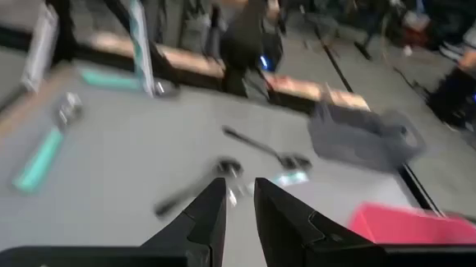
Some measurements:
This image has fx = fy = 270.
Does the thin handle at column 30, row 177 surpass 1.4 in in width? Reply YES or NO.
NO.
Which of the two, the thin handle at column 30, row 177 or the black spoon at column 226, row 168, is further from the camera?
The black spoon.
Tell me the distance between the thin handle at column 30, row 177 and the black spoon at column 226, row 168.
10.5 in.
